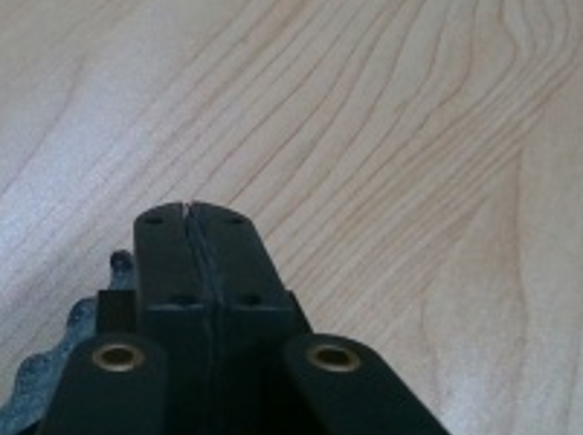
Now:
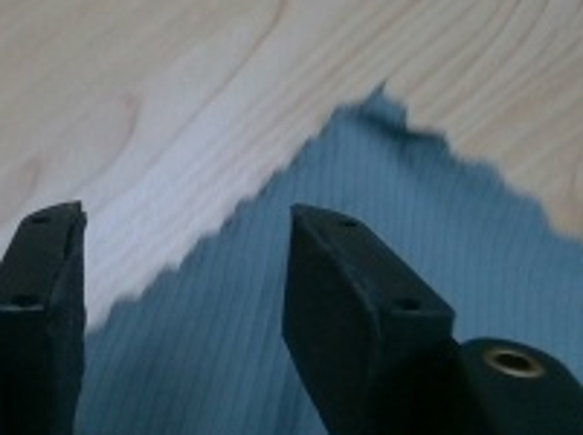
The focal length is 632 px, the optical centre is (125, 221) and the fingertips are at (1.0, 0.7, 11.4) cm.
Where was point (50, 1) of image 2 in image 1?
out of view
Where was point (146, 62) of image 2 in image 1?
out of view
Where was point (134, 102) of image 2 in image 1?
out of view
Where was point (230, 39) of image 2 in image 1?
[5, 132]
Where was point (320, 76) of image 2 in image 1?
[124, 180]
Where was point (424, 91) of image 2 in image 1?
[253, 193]
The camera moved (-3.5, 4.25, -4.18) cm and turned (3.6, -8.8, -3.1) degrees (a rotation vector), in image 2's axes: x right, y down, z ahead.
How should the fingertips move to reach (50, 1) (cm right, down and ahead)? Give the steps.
Match in image 1: out of view, so can't triangulate
Depth by eye ≈ 19.2 cm
Right of the camera = (x - centre x) * depth / focal length = (50 - 125) * 19.2 / 632 = -2.3 cm
Down from the camera = (y - centre y) * depth / focal length = (1 - 221) * 19.2 / 632 = -6.7 cm
From the fingertips = (right, down, depth) - fingertips = (-2.3, -6.7, 19.2) - (1.0, 0.7, 11.4) = (-3.3, -7.4, 7.8) cm
Would the fingertips close on that exact spot? no
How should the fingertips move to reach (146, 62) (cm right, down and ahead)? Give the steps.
Match in image 1: out of view, so can't triangulate
Depth by eye ≈ 18.1 cm
Right of the camera = (x - centre x) * depth / focal length = (146 - 125) * 18.1 / 632 = 0.6 cm
Down from the camera = (y - centre y) * depth / focal length = (62 - 221) * 18.1 / 632 = -4.6 cm
From the fingertips = (right, down, depth) - fingertips = (0.6, -4.6, 18.1) - (1.0, 0.7, 11.4) = (-0.4, -5.3, 6.7) cm
Would the fingertips close on that exact spot? no
